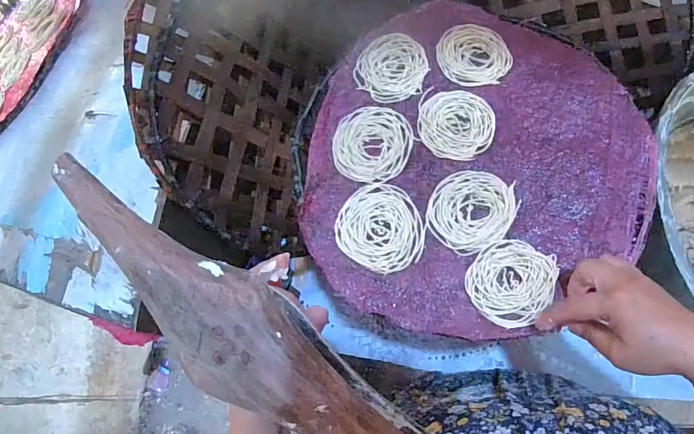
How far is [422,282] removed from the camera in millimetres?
393

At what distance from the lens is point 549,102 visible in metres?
0.423

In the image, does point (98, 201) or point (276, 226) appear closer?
point (98, 201)

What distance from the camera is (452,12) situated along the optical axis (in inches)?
18.66

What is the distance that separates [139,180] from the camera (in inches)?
17.92

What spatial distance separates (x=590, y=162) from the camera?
1.286ft

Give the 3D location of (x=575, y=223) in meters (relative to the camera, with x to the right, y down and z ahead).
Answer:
(0.206, 0.004, 0.378)

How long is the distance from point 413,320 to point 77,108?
0.502m

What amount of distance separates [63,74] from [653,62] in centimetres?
83.7

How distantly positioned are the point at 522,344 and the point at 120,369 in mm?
1255

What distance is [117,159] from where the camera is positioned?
47.5 centimetres

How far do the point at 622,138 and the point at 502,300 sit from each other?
0.677 ft

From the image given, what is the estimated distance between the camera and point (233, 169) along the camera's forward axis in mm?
476

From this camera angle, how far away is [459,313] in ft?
1.238

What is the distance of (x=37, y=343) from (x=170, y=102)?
0.889 meters

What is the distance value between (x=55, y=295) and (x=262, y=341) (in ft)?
1.201

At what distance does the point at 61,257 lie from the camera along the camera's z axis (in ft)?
1.481

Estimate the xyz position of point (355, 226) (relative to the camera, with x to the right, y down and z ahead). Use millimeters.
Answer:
(8, 8, 418)

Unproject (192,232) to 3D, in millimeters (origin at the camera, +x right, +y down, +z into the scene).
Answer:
(-156, 13, 441)
